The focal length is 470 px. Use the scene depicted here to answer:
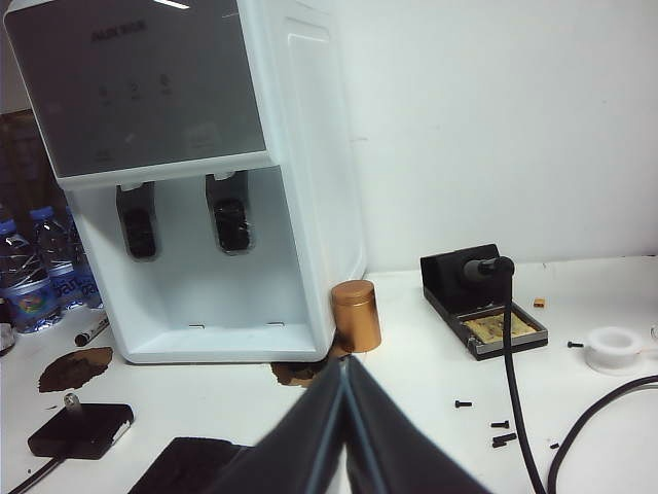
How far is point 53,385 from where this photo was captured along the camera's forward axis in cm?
53.2

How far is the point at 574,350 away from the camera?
44.5 cm

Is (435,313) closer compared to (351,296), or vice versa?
(351,296)

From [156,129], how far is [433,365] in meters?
0.334

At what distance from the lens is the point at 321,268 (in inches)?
18.28

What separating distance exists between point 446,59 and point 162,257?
0.410 m

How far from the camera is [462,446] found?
0.353 meters

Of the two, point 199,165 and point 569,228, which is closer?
point 199,165

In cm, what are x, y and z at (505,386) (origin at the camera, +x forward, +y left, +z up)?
(41.1, -14.9, -12.3)

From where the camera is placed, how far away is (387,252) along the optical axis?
0.680 metres

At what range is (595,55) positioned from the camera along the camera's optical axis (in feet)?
1.766

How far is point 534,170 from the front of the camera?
1.959 ft

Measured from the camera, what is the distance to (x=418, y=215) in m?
0.650

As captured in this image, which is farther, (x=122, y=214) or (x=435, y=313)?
(x=435, y=313)

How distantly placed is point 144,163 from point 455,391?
344 mm

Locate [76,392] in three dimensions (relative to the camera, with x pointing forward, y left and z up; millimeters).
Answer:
(508, 279, -159)

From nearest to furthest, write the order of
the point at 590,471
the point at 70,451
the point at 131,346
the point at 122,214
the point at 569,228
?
the point at 590,471
the point at 70,451
the point at 122,214
the point at 131,346
the point at 569,228

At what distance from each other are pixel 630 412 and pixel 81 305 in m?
0.745

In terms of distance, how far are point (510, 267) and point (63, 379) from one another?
0.503m

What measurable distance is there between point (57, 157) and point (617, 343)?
1.777 ft

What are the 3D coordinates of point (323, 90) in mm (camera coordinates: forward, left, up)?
(510, 13, 170)

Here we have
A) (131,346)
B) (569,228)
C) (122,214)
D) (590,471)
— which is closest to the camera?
(590,471)

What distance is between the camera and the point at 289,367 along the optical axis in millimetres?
482
